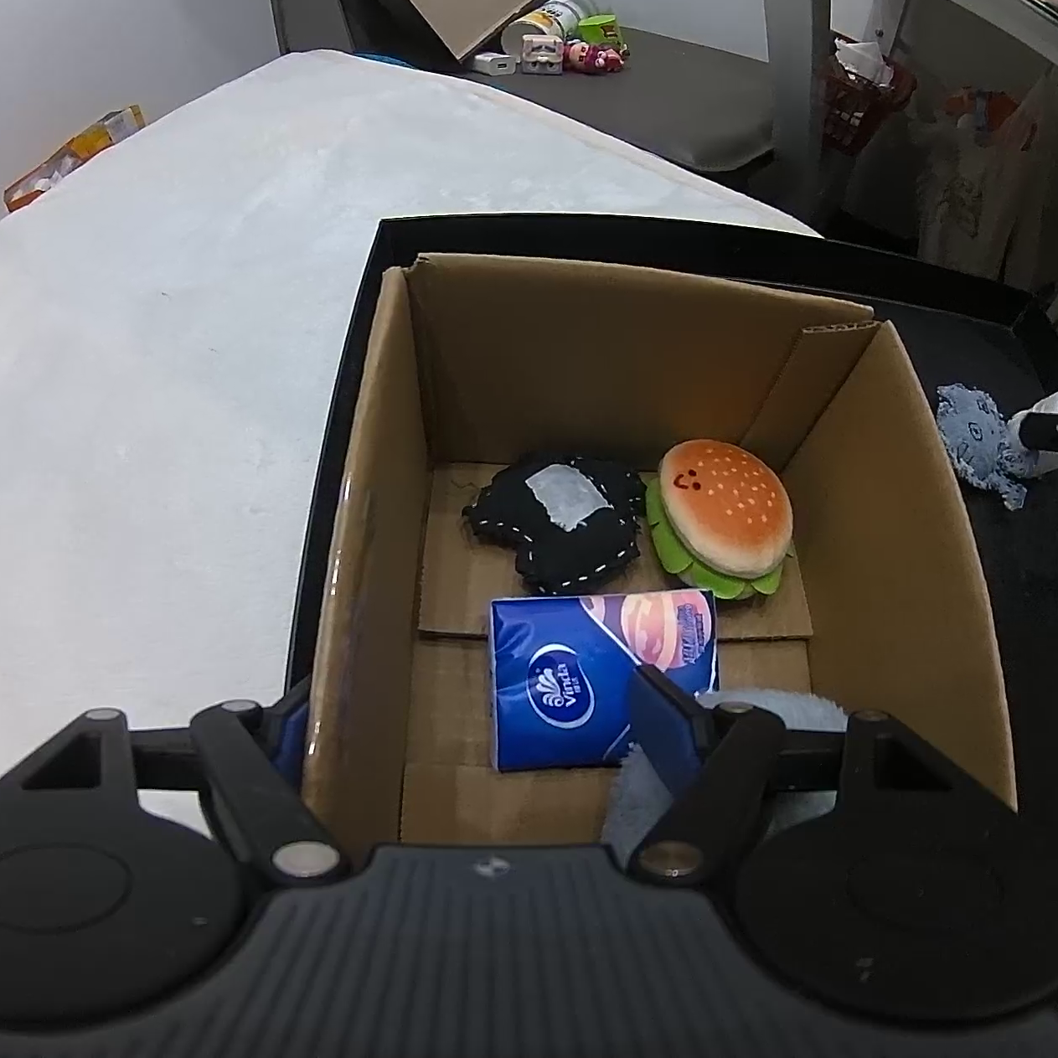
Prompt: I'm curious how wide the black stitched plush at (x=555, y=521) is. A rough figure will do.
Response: Around 0.05 metres across.

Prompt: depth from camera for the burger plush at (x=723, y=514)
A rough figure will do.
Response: The depth is 0.19 metres.

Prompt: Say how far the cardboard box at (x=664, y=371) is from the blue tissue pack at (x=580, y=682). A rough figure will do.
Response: Looks like 0.10 metres.

